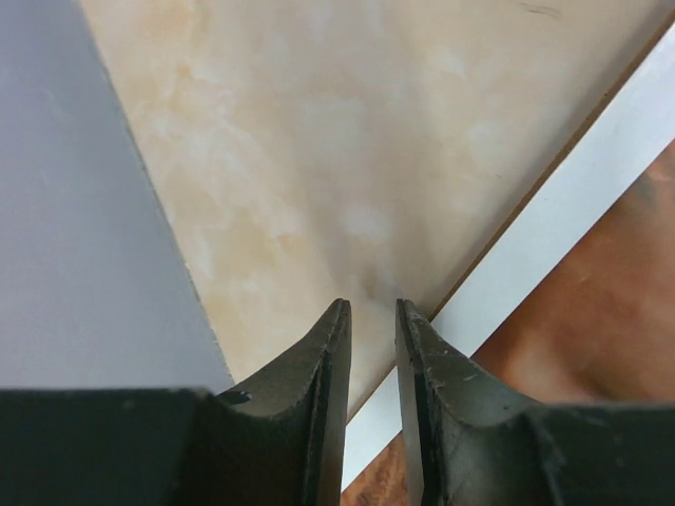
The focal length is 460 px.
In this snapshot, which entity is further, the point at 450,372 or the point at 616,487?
the point at 450,372

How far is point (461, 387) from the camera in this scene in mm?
77

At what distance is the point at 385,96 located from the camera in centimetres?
12.8

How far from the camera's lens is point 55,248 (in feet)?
0.695

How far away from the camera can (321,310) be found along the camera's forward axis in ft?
0.550

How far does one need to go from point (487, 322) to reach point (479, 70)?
2.78 inches

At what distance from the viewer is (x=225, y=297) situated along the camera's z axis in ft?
0.627

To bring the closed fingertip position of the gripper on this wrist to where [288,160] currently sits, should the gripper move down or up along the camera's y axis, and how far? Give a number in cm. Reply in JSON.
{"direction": "up", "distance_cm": 5.0}

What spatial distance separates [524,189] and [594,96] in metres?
0.027

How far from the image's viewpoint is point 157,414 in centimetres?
3.4

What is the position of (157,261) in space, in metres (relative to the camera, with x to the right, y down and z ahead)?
(-0.096, 0.005, 0.252)

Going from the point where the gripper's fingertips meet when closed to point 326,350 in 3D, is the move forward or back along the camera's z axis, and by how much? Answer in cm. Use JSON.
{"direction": "back", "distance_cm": 4.9}

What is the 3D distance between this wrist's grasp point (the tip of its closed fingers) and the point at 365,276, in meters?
0.012

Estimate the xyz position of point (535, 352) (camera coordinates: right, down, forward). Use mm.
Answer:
(59, 30, 132)

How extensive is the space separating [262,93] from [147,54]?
0.050 m

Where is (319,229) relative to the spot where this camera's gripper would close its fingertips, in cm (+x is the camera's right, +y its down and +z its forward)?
(-1.8, -2.7, 0.7)

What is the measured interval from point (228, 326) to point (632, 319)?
0.149m

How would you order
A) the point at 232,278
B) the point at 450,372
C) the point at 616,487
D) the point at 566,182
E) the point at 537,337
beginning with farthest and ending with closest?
the point at 232,278
the point at 537,337
the point at 566,182
the point at 450,372
the point at 616,487

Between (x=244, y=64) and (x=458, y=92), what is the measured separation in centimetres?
7.0

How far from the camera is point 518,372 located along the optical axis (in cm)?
13.8

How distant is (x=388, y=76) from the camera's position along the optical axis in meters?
0.125

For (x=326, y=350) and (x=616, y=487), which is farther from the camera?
(x=326, y=350)

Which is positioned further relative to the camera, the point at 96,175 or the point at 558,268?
the point at 96,175

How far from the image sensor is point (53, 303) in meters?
0.208

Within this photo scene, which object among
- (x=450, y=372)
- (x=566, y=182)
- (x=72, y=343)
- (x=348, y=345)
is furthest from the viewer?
(x=72, y=343)

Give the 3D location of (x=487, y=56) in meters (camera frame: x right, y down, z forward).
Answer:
(0.038, -0.049, 0.111)

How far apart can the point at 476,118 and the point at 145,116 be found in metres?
0.125
